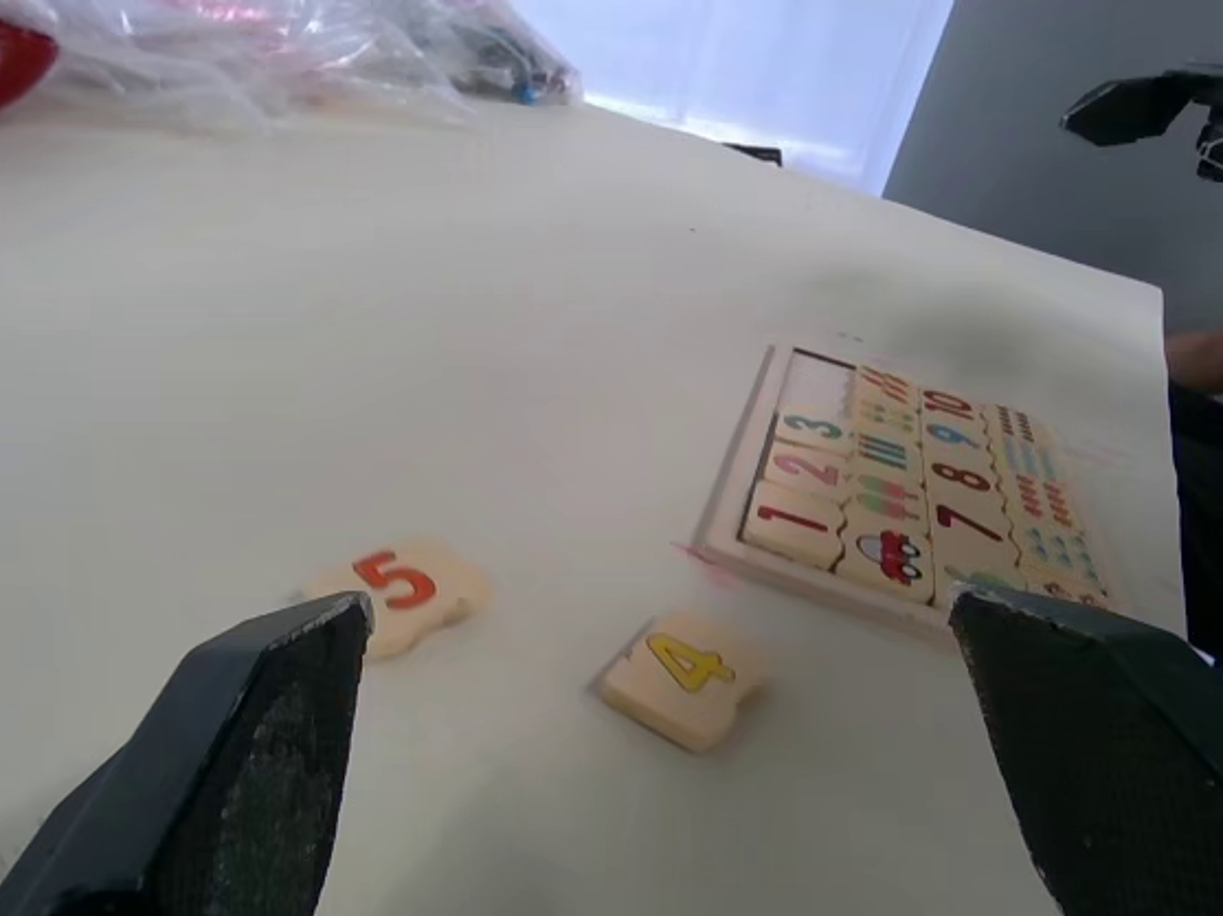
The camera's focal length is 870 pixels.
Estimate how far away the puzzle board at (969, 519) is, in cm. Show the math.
Real span: about 12.9 cm
Edges: (732, 450), (1103, 559)
Span in pixels = sqrt((1103 - 732)^2 + (559 - 450)^2) = 387 px
Depth = focal length * real span / span in pixels = 870 * 12.9 / 387 = 29.0 cm
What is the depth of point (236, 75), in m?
0.509
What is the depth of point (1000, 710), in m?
0.092
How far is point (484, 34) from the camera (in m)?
0.786
